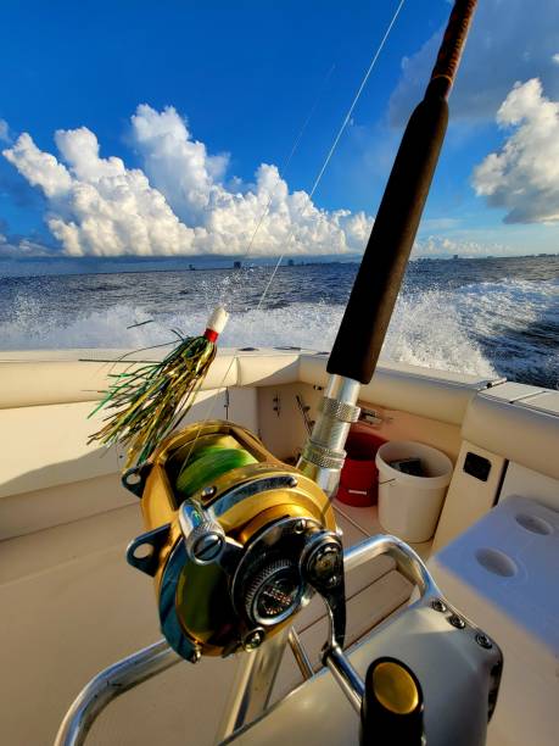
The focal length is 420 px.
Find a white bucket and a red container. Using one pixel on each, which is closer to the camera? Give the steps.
White bucket: at (411, 490), depth: about 132.0 cm
Red container: at (361, 467), depth: about 156.7 cm
Depths: 132.0 < 156.7
Closer to the camera: white bucket
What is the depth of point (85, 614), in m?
1.087
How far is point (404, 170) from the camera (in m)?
0.549
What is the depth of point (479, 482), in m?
1.169
